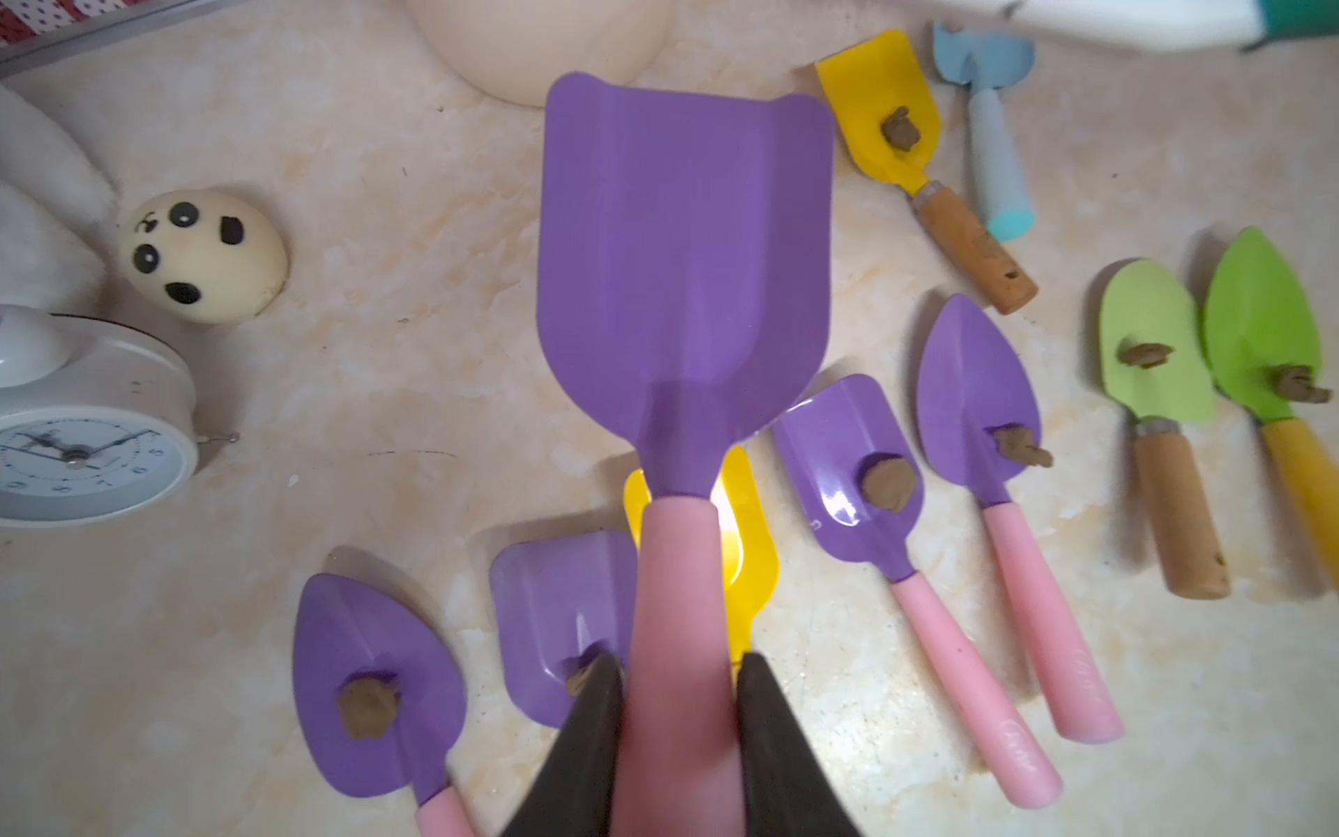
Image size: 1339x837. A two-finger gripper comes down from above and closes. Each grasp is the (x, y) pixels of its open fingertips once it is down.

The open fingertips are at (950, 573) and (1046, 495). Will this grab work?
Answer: Yes

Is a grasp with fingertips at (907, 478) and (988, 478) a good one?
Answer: No

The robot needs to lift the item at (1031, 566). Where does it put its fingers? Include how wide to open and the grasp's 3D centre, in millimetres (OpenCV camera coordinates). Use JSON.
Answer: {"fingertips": [[955, 513], [1037, 514]], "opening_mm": 46, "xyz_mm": [177, 52, 260]}

